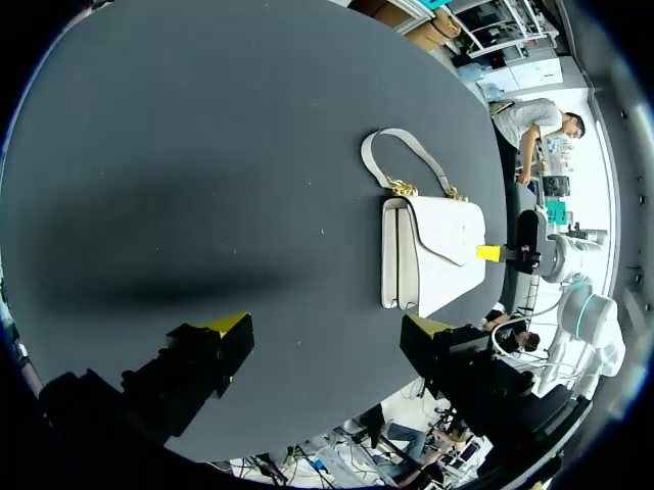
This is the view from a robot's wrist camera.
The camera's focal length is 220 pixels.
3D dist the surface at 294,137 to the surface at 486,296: 24 inches.
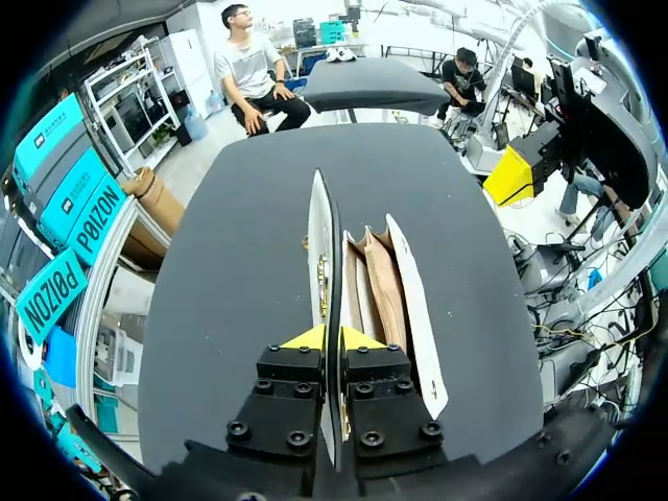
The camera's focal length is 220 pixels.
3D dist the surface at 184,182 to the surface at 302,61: 127 inches.
